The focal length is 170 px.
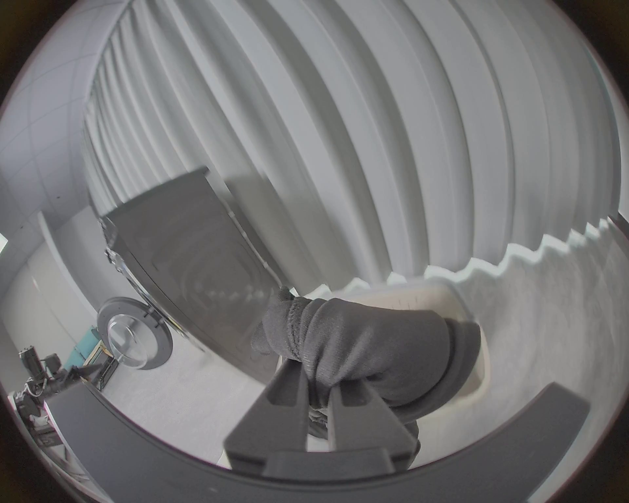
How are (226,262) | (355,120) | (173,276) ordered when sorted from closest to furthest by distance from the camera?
(173,276), (355,120), (226,262)

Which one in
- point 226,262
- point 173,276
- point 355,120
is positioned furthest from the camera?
point 226,262

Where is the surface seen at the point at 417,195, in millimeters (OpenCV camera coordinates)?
(370, -201, 543)

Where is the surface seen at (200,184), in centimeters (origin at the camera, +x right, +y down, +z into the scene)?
(-40.2, -23.2, 50.7)

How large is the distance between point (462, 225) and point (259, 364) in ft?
3.085

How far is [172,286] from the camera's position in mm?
382

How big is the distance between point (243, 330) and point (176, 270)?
307 millimetres

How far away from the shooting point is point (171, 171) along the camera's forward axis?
736mm

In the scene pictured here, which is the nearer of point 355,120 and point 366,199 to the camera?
point 355,120

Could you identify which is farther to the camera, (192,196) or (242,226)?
(242,226)

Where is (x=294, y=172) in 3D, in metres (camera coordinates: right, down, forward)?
(-0.082, -0.313, 0.637)

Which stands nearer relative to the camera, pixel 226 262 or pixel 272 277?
pixel 226 262

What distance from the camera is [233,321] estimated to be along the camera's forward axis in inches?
20.76

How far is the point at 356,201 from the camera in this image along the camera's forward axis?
1.968 ft

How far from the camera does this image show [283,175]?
24.66 inches

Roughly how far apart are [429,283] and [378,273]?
0.431m

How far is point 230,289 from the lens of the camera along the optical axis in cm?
54.6

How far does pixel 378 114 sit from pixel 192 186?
637mm

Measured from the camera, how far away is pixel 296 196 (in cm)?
67.1

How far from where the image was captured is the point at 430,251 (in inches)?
25.46

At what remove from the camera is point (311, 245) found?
0.760 meters

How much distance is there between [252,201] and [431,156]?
731mm

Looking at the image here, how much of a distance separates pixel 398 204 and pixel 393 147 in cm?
19.2
